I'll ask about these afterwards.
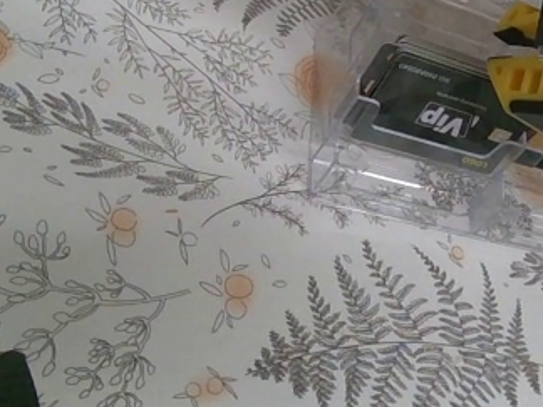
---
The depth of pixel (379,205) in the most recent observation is 0.34 m.
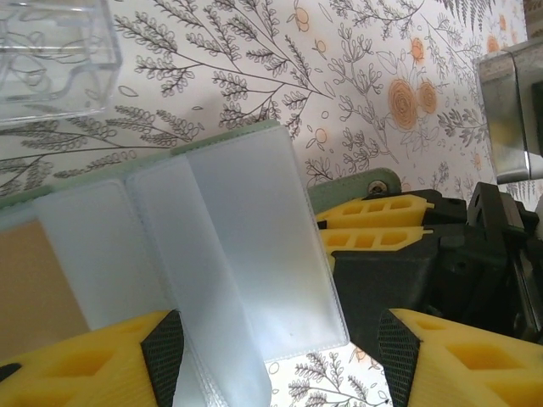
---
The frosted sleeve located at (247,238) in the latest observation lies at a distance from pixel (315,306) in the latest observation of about 0.04 m.
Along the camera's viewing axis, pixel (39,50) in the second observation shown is 0.11 m out.
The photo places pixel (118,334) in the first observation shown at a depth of 0.27 m.
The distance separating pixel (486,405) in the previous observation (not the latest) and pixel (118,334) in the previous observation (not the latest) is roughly 0.18 m.
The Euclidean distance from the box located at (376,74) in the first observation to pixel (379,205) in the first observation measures 0.08 m.
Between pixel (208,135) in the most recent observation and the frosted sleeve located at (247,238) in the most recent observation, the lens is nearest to the frosted sleeve located at (247,238) in the most recent observation.
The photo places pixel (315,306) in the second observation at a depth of 0.13 m.
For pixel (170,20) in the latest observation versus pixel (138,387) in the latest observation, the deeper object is pixel (170,20) in the latest observation.
